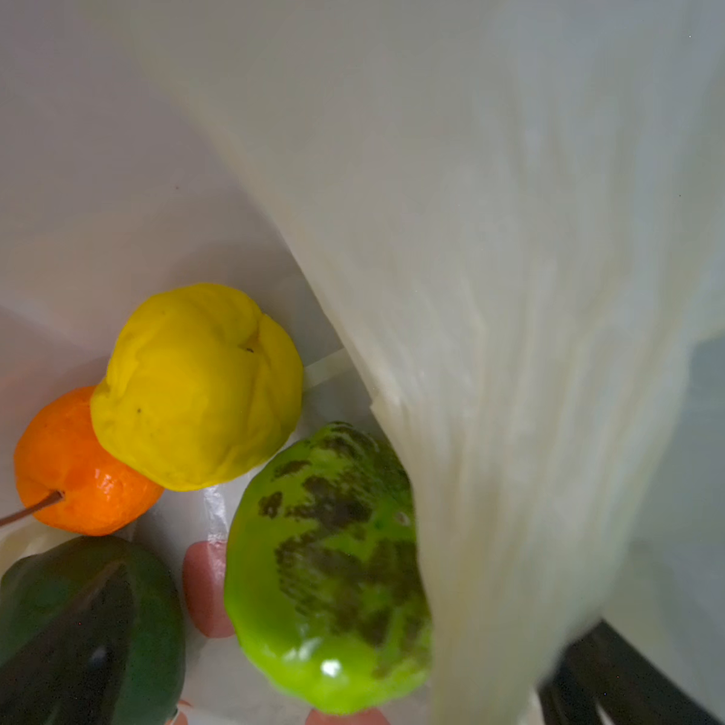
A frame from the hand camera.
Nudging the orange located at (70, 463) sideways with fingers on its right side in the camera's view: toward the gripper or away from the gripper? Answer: Away from the gripper
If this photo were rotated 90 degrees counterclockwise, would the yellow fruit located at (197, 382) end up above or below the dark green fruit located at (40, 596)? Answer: Above
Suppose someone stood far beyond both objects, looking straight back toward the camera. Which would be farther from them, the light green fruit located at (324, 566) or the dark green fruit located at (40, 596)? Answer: The light green fruit
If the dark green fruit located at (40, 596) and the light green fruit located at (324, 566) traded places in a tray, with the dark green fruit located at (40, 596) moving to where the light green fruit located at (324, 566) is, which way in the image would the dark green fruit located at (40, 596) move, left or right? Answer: Right
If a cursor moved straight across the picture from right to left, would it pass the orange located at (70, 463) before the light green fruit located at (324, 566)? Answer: No
